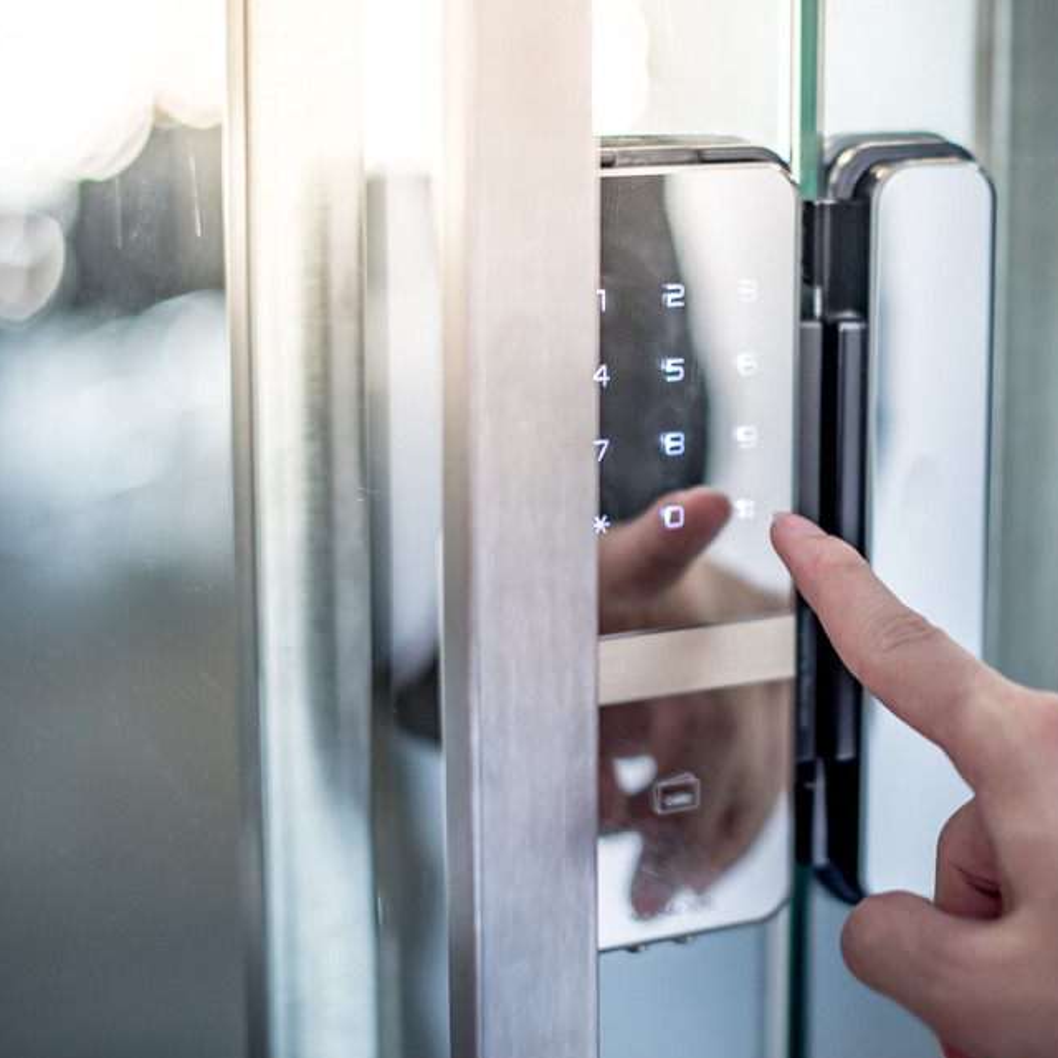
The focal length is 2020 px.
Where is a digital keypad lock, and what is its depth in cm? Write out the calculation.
Pixel: (752, 440)
Edges: (734, 919), (834, 147)
Size in pixels = √((834 − 734)² + (919 − 147)²) = 778 px
Physical size ≈ 17.0 cm
Distance = focal length × physical size / size in pixels = 2020 × 17.0 / 778 = 44.1 cm
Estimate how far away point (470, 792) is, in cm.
35.7
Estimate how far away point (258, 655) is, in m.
0.45
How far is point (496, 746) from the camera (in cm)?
35.8
